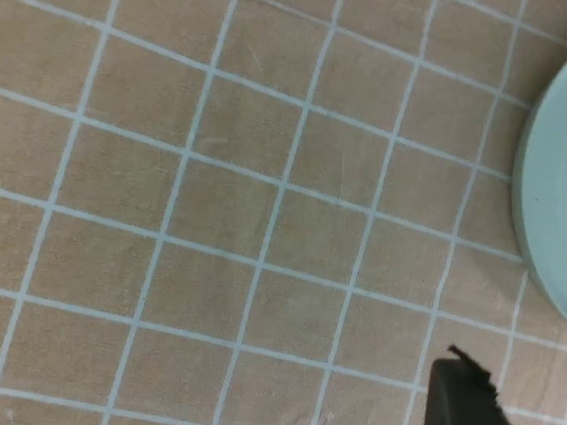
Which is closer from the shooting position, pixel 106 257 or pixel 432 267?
pixel 106 257

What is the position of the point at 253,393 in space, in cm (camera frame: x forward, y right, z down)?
(32.6, -1.4, 8.5)

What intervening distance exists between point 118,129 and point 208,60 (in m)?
0.051

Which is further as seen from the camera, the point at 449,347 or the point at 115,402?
the point at 449,347

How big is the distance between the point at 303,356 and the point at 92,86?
157 millimetres

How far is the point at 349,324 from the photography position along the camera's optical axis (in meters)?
0.344

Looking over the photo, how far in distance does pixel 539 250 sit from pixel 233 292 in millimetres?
165

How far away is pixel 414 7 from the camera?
356 mm

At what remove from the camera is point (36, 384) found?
11.35 inches

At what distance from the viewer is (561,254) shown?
376mm

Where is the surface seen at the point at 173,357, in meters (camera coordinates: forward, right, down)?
(0.311, -0.049, 0.065)

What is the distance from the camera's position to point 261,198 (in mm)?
325

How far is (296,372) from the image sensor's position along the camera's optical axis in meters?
0.334

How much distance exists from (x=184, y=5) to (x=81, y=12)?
0.045m

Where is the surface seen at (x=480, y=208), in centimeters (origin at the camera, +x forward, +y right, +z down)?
(37.2, 10.3, -0.2)

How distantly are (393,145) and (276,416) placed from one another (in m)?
0.144

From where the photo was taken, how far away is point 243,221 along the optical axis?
0.322 m

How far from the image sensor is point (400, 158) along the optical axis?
35.3 centimetres

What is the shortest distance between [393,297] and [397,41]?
12.7cm

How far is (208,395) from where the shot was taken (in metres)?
0.317
